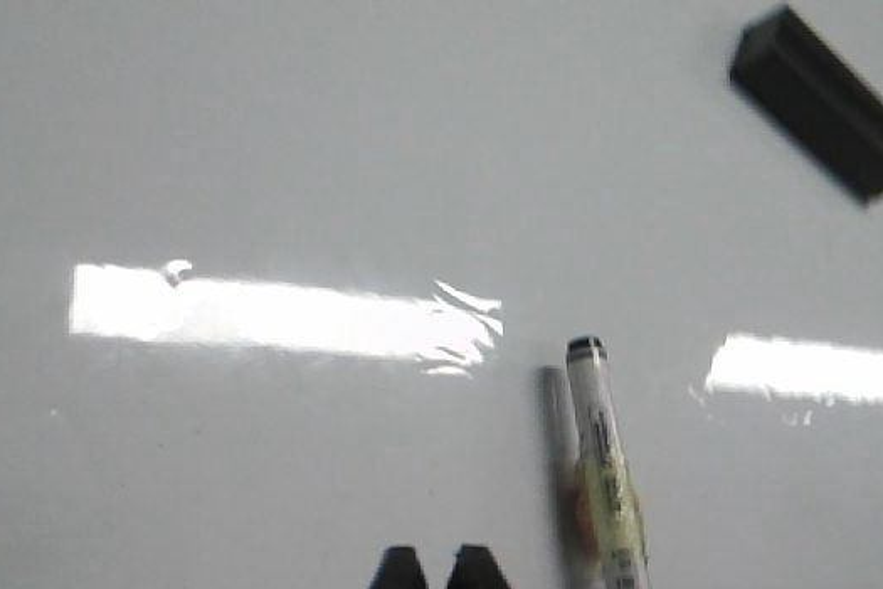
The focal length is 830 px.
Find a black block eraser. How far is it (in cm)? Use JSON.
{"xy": [821, 101], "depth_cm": 45.3}
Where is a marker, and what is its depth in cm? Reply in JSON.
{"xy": [611, 507], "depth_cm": 29.6}
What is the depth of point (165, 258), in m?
0.255
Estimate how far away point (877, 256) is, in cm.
46.4
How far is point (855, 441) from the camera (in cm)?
40.2
